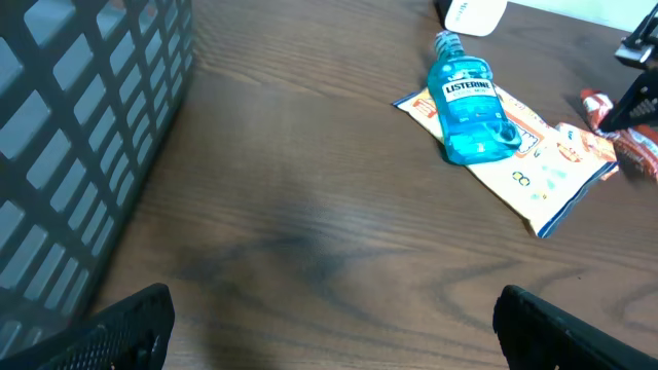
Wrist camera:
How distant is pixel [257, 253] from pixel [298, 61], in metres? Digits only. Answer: 0.249
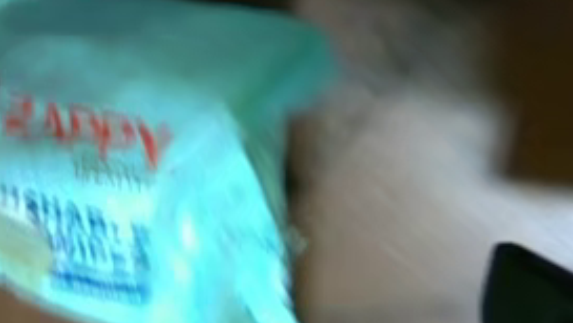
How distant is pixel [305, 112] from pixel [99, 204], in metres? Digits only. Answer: 0.040
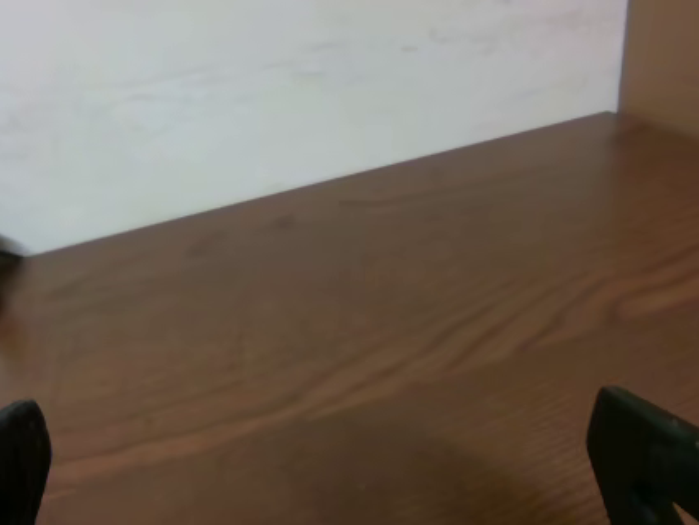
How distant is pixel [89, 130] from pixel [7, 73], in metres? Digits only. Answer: 0.086
